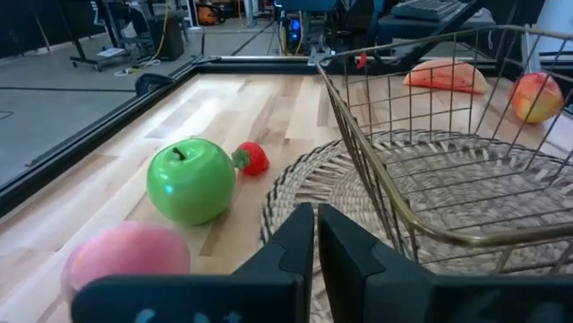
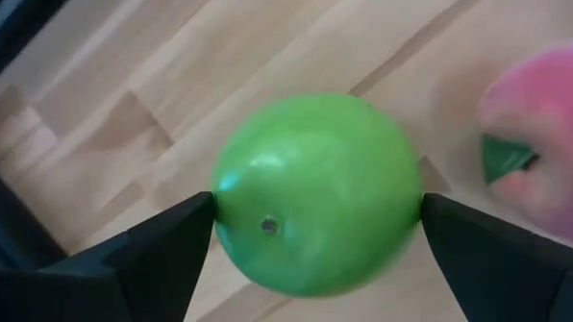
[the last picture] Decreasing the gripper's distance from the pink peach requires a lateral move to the right.
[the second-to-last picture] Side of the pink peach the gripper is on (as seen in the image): right
